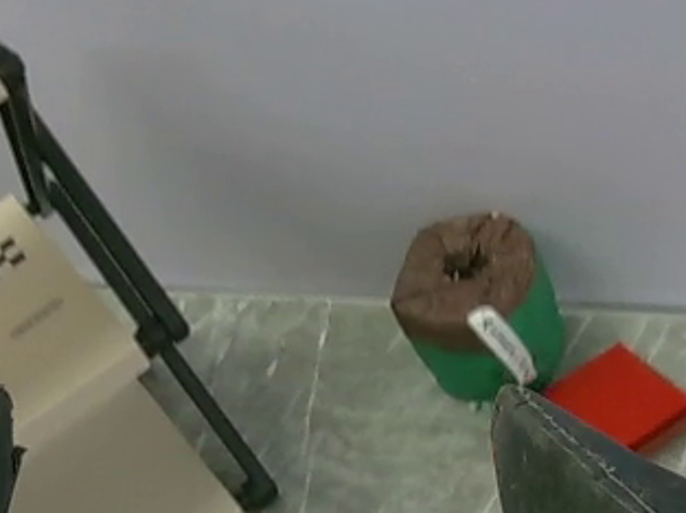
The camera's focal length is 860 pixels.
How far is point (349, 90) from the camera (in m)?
0.67
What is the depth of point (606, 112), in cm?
60.5
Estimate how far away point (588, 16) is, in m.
0.56
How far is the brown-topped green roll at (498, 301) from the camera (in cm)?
65.5
